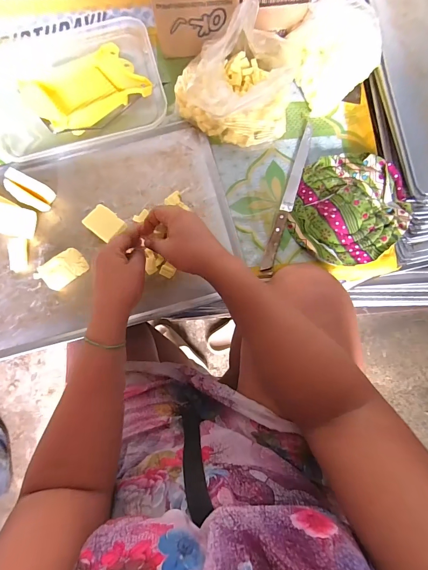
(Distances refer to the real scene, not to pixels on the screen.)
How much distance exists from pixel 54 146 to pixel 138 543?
58.4 cm

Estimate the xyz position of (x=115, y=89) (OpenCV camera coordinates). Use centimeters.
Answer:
(-17.4, -34.4, 52.9)

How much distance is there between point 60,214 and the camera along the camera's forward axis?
51.1cm

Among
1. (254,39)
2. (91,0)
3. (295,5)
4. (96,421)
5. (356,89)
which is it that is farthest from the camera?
(91,0)

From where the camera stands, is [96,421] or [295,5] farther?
[295,5]

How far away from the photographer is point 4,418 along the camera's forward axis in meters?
1.196

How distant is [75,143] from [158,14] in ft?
0.814

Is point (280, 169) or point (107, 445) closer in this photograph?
point (107, 445)

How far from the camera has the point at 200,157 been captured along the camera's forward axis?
0.522m

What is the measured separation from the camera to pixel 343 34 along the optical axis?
0.494 metres

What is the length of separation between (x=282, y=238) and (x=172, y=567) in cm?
41.6

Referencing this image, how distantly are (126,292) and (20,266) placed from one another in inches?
9.26

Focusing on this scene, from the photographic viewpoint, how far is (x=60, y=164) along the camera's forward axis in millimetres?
524

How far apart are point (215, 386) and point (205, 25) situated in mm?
602

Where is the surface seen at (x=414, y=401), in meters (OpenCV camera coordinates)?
(0.765, 0.446, 1.147)

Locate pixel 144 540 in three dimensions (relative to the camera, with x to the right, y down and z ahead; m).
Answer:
(-0.056, 0.204, 0.240)

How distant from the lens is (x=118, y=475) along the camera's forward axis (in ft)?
1.342

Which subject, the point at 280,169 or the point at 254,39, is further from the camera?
the point at 280,169

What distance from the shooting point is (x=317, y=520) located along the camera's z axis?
0.259 m

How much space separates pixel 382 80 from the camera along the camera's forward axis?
1.656 feet

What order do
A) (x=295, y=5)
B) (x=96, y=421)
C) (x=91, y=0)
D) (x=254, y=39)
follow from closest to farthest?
(x=96, y=421)
(x=254, y=39)
(x=295, y=5)
(x=91, y=0)

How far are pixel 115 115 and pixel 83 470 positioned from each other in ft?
1.802

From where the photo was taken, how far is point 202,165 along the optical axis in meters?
0.518
